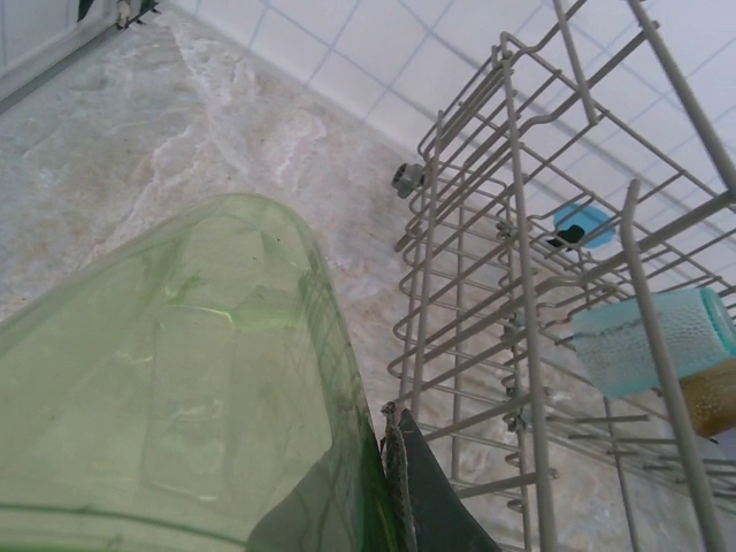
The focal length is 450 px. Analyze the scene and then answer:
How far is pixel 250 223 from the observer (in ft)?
1.12

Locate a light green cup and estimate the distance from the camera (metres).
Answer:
(174, 381), 0.254 metres

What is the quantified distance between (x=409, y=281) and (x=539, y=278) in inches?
7.80

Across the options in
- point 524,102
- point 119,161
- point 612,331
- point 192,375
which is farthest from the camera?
point 524,102

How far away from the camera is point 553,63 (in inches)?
17.35

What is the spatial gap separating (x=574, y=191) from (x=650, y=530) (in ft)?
1.18

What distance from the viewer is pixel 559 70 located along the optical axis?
41.9 centimetres

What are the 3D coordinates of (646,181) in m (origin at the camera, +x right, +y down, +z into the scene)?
(0.325, -0.112, 0.517)

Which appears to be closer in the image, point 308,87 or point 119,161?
point 119,161

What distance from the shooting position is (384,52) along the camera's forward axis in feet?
1.51

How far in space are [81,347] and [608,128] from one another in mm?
516

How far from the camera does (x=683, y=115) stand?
45.6cm

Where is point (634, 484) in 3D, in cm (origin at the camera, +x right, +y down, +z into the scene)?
(24.7, 19.1, 41.2)

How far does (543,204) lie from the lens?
0.56 m

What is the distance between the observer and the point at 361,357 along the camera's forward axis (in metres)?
0.33

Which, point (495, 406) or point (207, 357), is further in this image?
point (495, 406)

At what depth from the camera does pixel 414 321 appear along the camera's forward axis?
0.38 m

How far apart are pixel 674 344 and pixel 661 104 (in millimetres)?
266
